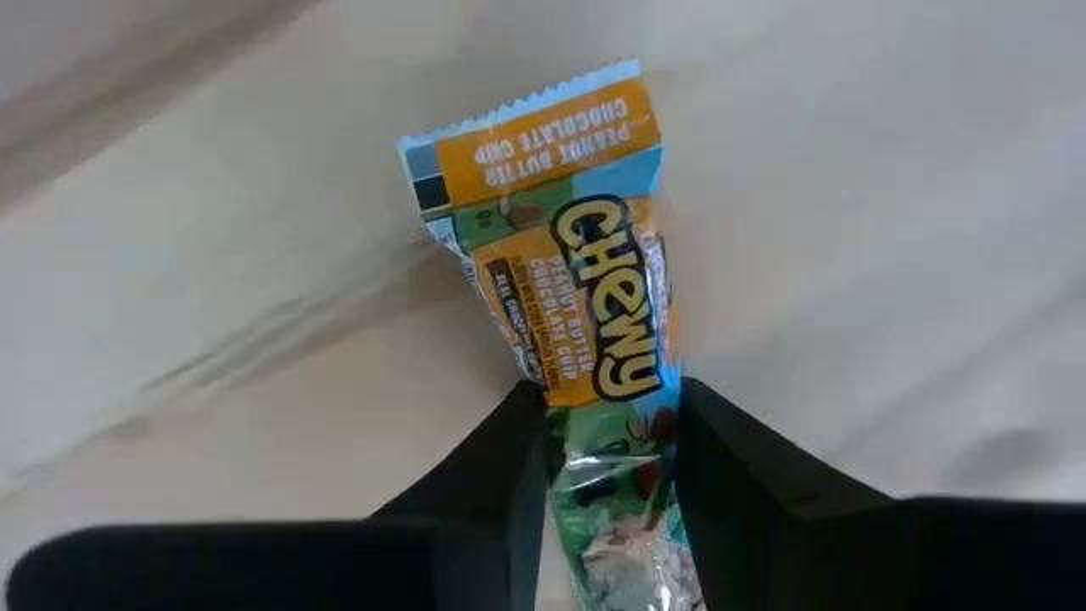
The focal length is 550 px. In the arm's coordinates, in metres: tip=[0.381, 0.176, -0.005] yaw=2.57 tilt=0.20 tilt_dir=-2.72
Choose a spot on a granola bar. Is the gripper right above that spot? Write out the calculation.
Granola bar: at (569, 289)
Going straight down, the gripper lands at: (605, 401)
Offset right in the image ≈ -0.010 m
Offset up in the image ≈ 0.026 m
Image right, in the arm's axes = (cos(yaw), sin(yaw)) = (cos(2.57), sin(2.57)) = (-0.841, 0.541)
Image up, in the arm's axes = (-sin(yaw), cos(yaw)) = (-0.541, -0.841)
Move = offset right × image right + offset up × image up = -0.010 × (-0.841, 0.541) + 0.026 × (-0.541, -0.841) = (-0.006, -0.027) m
Goal = tip + move = (0.381, 0.176) + (-0.006, -0.027) = (0.375, 0.149) m
Distance to move = √((-0.006)² + (-0.027)²) = 0.028 m
Lined up (within 0.02 m)? 0.028 ≥ 0.02, so no
